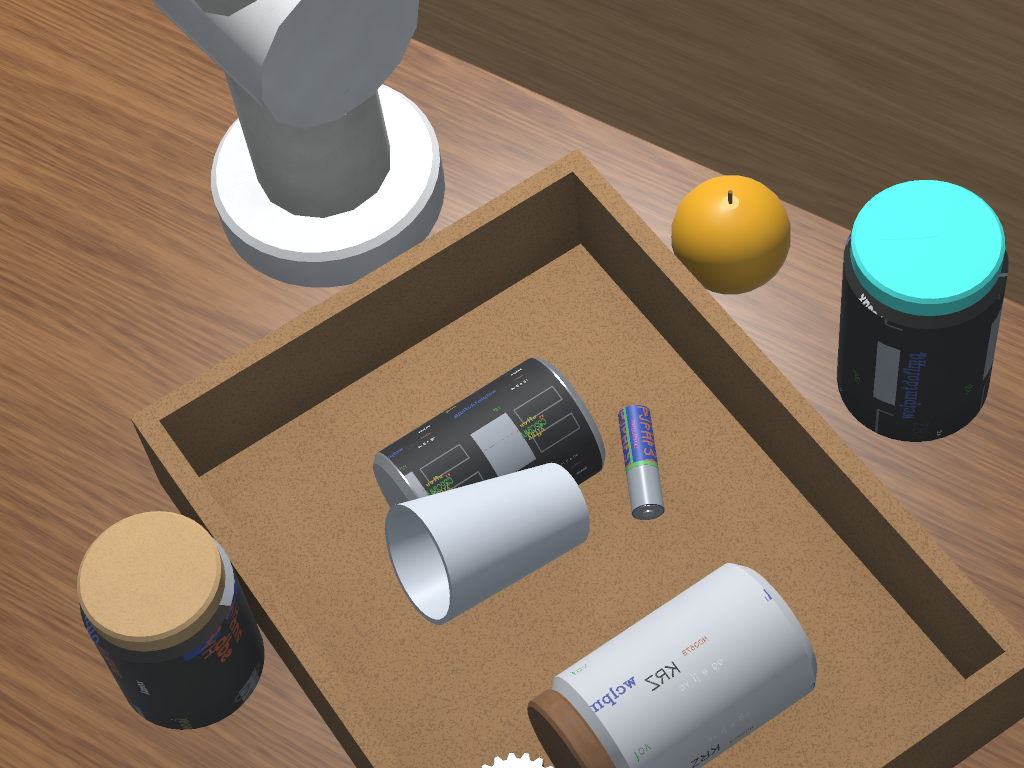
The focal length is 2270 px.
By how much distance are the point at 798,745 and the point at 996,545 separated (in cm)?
16.2

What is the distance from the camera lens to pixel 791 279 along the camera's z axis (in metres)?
1.344

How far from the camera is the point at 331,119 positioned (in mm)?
1253

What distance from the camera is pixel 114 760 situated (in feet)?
4.004

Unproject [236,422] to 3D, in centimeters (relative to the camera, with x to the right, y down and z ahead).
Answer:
(-15.6, 2.2, 128.8)

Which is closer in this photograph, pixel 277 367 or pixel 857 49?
pixel 277 367

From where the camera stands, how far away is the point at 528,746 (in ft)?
3.936

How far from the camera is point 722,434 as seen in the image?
1.289m

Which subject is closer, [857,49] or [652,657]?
[652,657]

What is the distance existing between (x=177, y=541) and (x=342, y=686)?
0.369 feet

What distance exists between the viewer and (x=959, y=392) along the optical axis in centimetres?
123.5

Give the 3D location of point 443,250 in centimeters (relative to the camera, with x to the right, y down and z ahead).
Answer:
(-3.9, -7.6, 128.7)

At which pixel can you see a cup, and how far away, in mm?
(483,537), 1152 mm

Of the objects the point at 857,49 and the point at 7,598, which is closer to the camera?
the point at 7,598

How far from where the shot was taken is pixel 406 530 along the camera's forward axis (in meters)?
1.192

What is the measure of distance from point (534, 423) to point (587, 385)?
0.101 m

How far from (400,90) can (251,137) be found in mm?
163

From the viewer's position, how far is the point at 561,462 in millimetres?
1226

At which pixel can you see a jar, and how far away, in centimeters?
(170, 620), 113.7 centimeters
